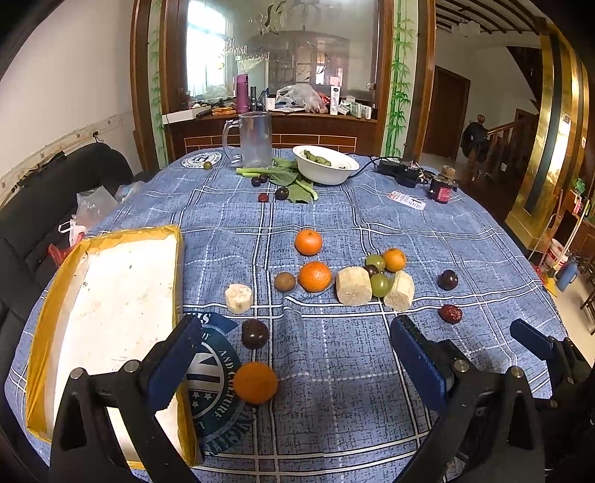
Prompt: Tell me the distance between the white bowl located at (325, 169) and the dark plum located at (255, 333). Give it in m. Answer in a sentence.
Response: The estimated distance from the dark plum to the white bowl is 0.346 m.

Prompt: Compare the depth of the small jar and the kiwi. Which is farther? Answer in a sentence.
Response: Measured from the camera, the farther of the small jar and the kiwi is the small jar.

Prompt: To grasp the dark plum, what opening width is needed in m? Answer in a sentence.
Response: To grasp the dark plum, the gripper must open about 0.025 m.

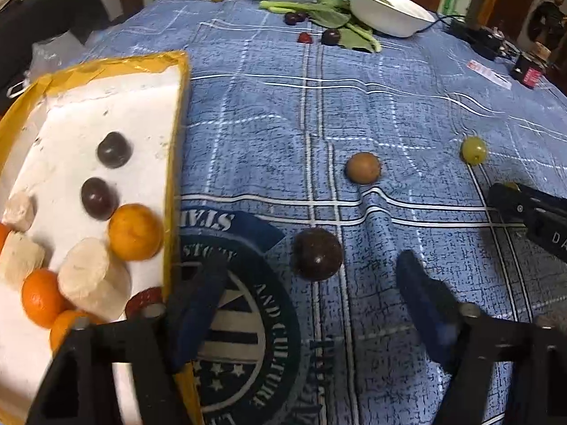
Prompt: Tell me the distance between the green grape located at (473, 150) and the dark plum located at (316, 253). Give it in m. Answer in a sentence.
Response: The estimated distance from the dark plum to the green grape is 0.167 m.

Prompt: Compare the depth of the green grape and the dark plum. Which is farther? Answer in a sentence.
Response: Measured from the camera, the farther of the green grape and the dark plum is the green grape.

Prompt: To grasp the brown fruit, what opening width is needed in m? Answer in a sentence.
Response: To grasp the brown fruit, the gripper must open about 0.024 m.

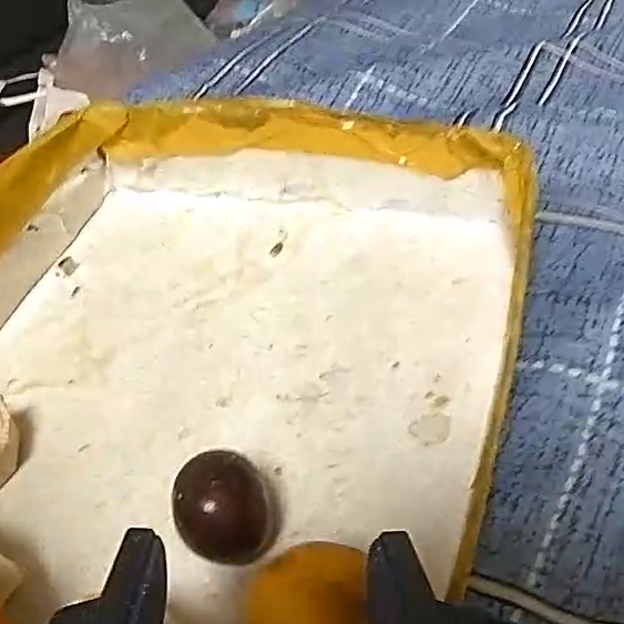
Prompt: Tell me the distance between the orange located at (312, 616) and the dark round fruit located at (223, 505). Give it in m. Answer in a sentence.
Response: The estimated distance from the dark round fruit to the orange is 0.039 m.

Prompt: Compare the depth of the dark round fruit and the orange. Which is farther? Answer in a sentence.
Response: Measured from the camera, the farther of the dark round fruit and the orange is the dark round fruit.

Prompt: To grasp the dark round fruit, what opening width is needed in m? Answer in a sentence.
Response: To grasp the dark round fruit, the gripper must open about 0.024 m.

